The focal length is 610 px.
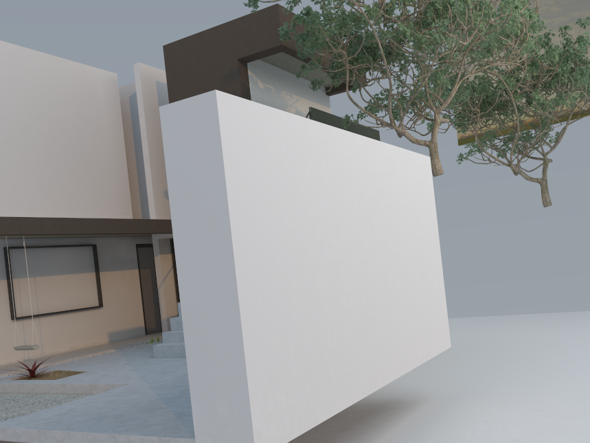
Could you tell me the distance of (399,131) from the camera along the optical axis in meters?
9.55

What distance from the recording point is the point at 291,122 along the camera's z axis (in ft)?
15.4

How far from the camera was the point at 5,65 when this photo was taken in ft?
37.4

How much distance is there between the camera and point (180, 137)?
4.07 meters

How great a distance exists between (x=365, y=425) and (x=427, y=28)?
5.90m

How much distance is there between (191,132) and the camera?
4.02 meters

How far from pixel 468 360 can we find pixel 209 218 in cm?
711

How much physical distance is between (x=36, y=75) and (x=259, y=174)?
9.36 metres

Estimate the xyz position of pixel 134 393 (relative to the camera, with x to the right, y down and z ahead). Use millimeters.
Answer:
(-1584, 1706, 5943)

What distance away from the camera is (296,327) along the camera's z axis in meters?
4.35

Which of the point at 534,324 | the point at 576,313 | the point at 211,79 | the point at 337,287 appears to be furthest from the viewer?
the point at 576,313

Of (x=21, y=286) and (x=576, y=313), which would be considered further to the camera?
(x=576, y=313)

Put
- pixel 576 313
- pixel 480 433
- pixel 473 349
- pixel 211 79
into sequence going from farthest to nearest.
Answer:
pixel 576 313
pixel 211 79
pixel 473 349
pixel 480 433

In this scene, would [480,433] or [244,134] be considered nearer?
[244,134]

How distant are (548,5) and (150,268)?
15.1 metres

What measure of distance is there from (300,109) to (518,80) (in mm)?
6384

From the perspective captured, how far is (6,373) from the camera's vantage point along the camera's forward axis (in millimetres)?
9311

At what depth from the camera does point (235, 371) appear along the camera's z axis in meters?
3.82

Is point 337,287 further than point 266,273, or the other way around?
point 337,287

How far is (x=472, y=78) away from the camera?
21.4 m

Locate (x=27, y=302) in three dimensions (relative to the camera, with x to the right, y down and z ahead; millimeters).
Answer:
(-4814, 1465, 10989)

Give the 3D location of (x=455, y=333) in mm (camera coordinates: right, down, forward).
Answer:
(3509, 2451, 13075)

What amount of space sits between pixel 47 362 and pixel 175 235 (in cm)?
717
